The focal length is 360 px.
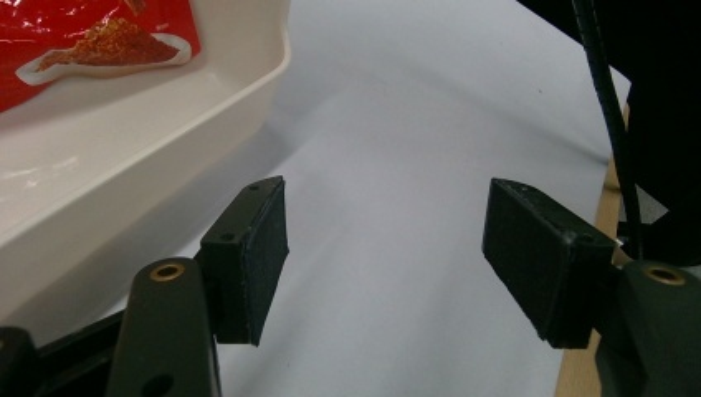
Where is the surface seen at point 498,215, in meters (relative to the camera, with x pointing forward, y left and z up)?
(0.099, -0.041, -0.005)

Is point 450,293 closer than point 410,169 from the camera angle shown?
Yes

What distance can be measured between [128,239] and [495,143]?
0.24 meters

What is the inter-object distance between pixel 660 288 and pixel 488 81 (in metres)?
0.28

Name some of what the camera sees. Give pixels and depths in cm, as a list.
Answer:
- tray wall (124,166): 11.2 cm
- bag (85,40): 16.1 cm

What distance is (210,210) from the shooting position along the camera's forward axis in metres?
0.17

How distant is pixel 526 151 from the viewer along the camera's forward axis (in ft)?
0.90

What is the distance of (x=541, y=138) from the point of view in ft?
0.95

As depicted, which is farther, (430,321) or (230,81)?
(230,81)

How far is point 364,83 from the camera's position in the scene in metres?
0.25

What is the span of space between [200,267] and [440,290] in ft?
0.47

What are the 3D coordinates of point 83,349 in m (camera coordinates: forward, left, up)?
(0.061, 0.046, -0.026)

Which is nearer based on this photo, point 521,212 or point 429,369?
point 521,212

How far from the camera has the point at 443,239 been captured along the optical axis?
0.677ft

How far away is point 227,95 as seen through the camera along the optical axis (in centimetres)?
20.4

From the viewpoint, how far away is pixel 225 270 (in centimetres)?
7.2

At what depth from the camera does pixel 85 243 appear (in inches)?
5.15

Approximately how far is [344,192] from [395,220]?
0.107ft
